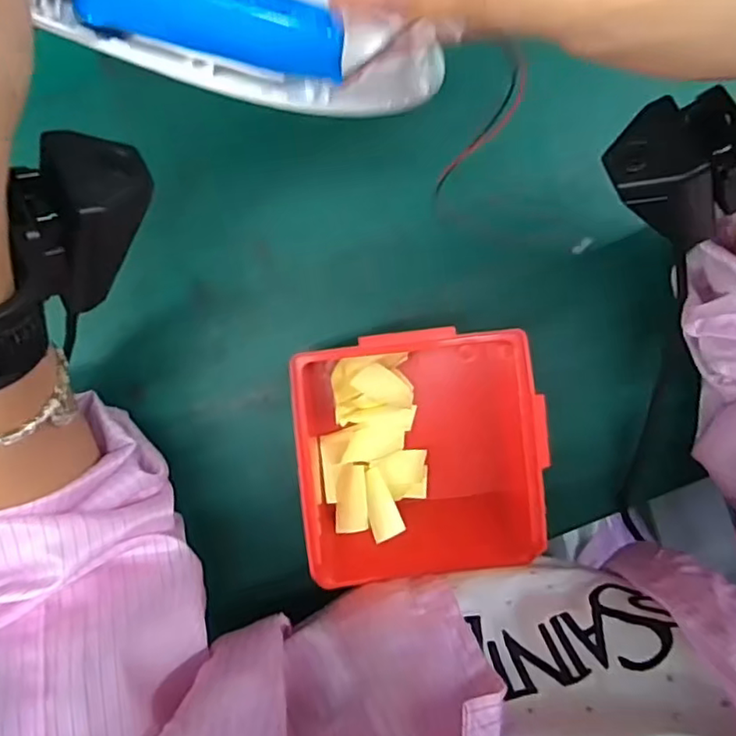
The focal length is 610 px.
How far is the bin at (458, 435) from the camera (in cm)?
34.8
